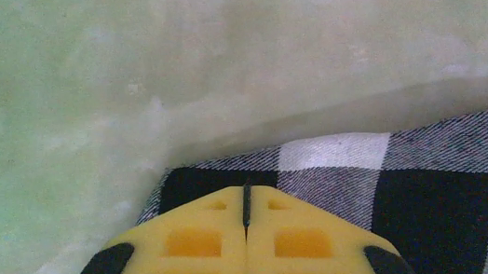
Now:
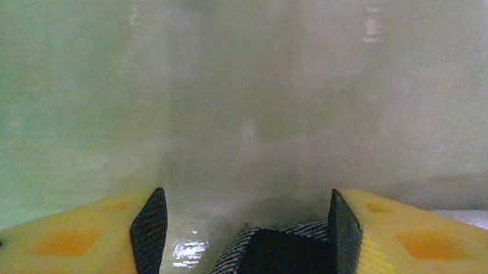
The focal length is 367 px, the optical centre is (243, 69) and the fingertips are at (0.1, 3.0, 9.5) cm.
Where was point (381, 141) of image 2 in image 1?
[249, 96]
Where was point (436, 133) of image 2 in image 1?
[286, 84]
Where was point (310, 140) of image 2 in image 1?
[200, 103]
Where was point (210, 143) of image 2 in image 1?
[132, 116]
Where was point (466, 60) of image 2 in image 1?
[293, 31]
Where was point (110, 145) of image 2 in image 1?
[64, 128]
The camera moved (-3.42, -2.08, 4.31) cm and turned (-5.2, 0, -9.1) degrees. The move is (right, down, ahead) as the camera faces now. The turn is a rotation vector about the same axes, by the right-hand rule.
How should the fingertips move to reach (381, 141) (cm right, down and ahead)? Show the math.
Same point in image 1: (249, 96)
Lens distortion: small
Corrected for the turn = (249, 96) rotated by (5.2, 0, 9.1) degrees = (247, 63)
Disparity in x = 247 − 381 = -134 px
Pixels from centre = 247 − 243 = 4 px
Depth = (focal length × move right − pixels from centre × move ahead) ÷ disparity = (367 × (-3.42) − 4 × 4.31) ÷ (-134) = (-1255.14 − 17.24) ÷ (-134) = -1272.38 ÷ (-134) = 9.5 cm
Right of the camera = (x − centre x) × depth ÷ focal length = (381 − 243) × 9.5 ÷ 367 = 3.6 cm
Down from the camera = (y − centre y) × depth ÷ focal length = (141 − 69) × 9.5 ÷ 367 = 1.9 cm
From the fingertips = (right, down, depth) − fingertips = (3.6, 1.9, 9.5) − (0.1, 3.0, 9.5) = (3.5, -1.1, 0.0) cm
Would the fingertips close on that exact spot? maybe
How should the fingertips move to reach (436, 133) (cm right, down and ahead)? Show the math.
Same point in image 1: (286, 84)
Lens distortion: small
Corrected for the turn = (286, 84) rotated by (5.2, 0, 9.1) degrees = (286, 57)
Disparity in x = 286 − 436 = -150 px
Pixels from centre = 286 − 243 = 43 px
Depth = (focal length × move right − pixels from centre × move ahead) ÷ disparity = (367 × (-3.42) − 43 × 4.31) ÷ (-150) = (-1255.14 − 185.33) ÷ (-150) = -1440.47 ÷ (-150) = 9.6 cm
Right of the camera = (x − centre x) × depth ÷ focal length = (436 − 243) × 9.6 ÷ 367 = 5.0 cm
Down from the camera = (y − centre y) × depth ÷ focal length = (133 − 69) × 9.6 ÷ 367 = 1.7 cm
From the fingertips = (right, down, depth) − fingertips = (5.0, 1.7, 9.6) − (0.1, 3.0, 9.5) = (4.9, -1.3, 0.1) cm
Would the fingertips close on that exact spot? maybe
